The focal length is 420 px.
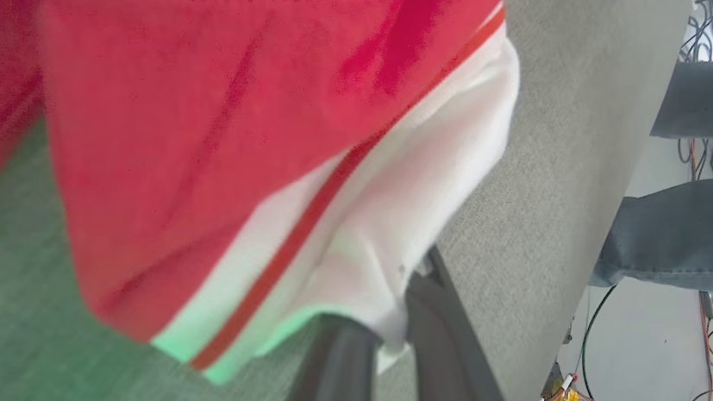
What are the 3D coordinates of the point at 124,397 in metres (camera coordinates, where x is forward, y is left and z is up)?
(0.106, 0.052, -0.044)

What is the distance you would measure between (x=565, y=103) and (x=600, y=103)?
0.036m

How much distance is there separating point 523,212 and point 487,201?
27 millimetres

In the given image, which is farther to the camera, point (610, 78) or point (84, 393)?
point (610, 78)

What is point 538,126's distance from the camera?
0.604ft

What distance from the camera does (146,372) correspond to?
10.8 cm

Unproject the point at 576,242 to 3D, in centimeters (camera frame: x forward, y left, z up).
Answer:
(21.7, -11.5, -2.3)

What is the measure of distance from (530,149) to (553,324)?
0.305ft

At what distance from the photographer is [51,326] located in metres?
0.098

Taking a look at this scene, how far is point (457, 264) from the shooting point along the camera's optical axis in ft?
0.541

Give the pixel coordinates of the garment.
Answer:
[237, 110]

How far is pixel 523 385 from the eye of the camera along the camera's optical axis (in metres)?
0.203

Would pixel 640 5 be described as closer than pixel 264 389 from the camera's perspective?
No

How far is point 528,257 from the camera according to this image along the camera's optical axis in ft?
0.630

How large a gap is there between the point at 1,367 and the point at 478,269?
0.144m

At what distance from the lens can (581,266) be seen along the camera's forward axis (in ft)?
0.734

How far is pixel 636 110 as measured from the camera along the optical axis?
0.242 m
